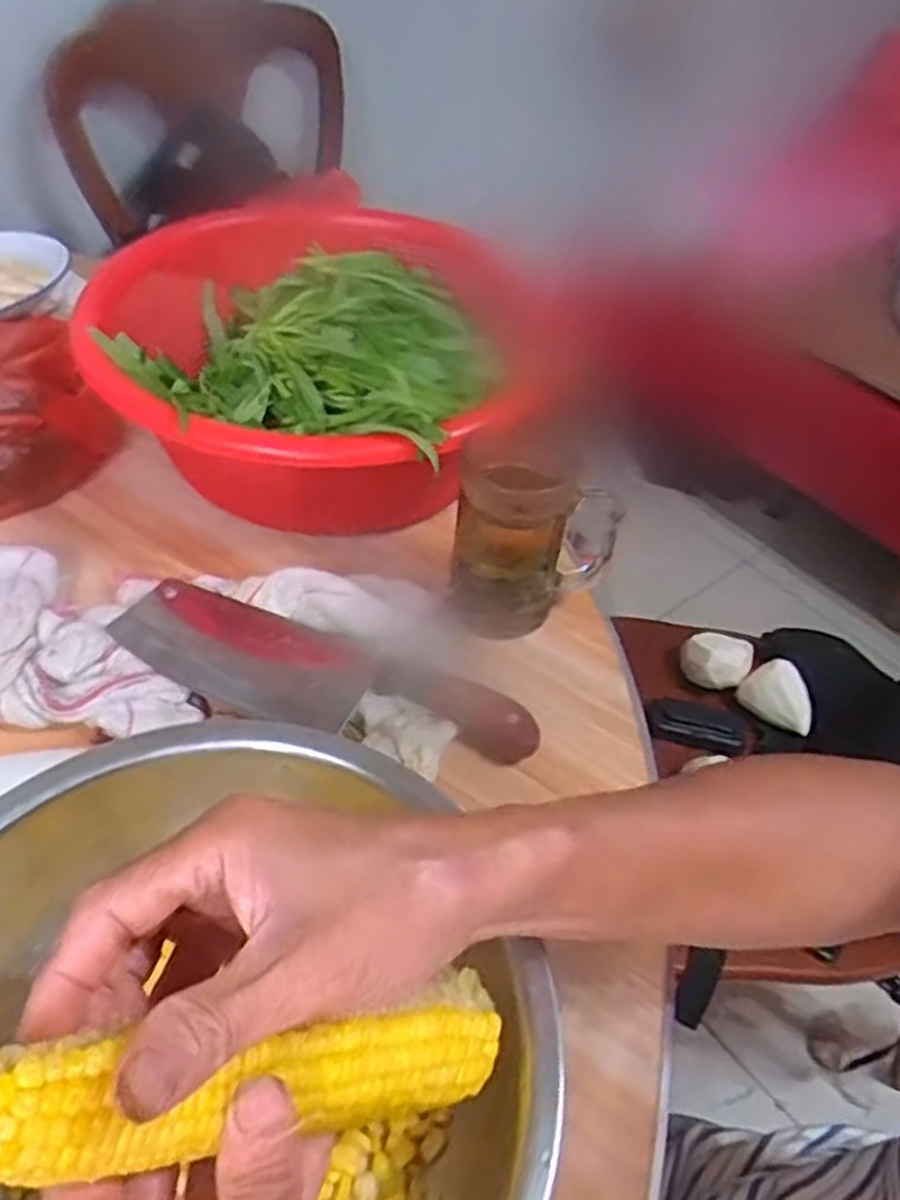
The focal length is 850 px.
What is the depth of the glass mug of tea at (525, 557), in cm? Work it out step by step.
Endpoints: (528, 451), (527, 634)
Real size ≈ 12.5 cm
Size in the image = √((528 - 527)² + (634 - 451)²) = 183 px
Distance from the camera = focal length · real size / size in the image = 850 · 12.5 / 183 = 58.1 cm
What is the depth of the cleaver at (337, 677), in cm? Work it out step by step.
Endpoints: (119, 617), (528, 755)
Real size ≈ 28.3 cm
Size in the image = √((528 - 119)² + (755 - 617)²) = 432 px
Distance from the camera = focal length · real size / size in the image = 850 · 28.3 / 432 = 55.7 cm
